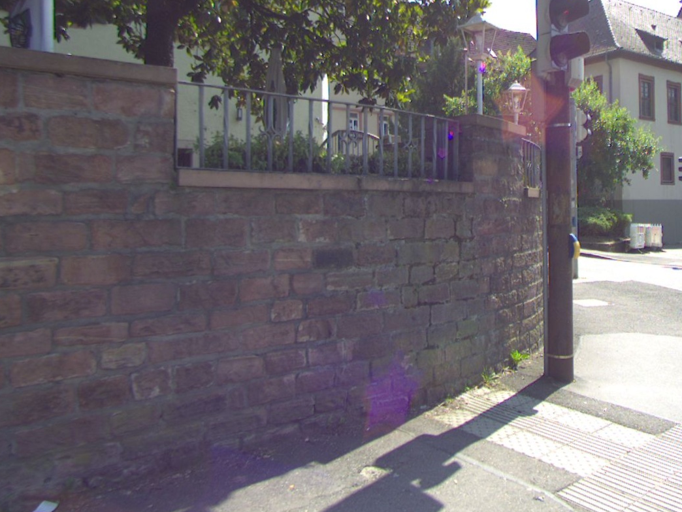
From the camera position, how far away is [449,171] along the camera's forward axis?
474 centimetres

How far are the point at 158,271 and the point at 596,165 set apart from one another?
27.0 meters

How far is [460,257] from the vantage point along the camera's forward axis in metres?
4.70

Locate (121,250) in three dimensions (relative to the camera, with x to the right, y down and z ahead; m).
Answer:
(-1.05, -0.03, 3.28)

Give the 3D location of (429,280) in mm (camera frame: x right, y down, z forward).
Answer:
(618, 166, 4467)

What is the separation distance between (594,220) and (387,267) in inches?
824

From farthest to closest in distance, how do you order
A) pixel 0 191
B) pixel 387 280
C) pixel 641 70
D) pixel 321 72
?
pixel 641 70, pixel 321 72, pixel 387 280, pixel 0 191

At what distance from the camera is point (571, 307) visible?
8.48 meters

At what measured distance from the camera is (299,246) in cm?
384

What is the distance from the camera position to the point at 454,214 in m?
4.65

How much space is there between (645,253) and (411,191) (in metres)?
20.4

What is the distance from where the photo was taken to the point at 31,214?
3.07 metres

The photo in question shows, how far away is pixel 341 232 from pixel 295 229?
322mm

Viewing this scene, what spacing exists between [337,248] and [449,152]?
1330 millimetres

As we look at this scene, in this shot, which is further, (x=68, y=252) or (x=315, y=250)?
(x=315, y=250)

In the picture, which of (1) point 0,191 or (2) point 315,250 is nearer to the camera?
(1) point 0,191

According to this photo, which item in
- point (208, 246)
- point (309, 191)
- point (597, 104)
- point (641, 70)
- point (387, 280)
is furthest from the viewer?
point (641, 70)

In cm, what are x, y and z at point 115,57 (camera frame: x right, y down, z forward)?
(-106, -91, 317)

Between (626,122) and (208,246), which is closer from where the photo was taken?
(208,246)

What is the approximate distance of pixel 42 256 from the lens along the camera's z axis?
10.2 feet

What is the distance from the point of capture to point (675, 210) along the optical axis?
3393 centimetres

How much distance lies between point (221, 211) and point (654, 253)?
21847 millimetres

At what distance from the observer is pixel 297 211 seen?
3.85 meters
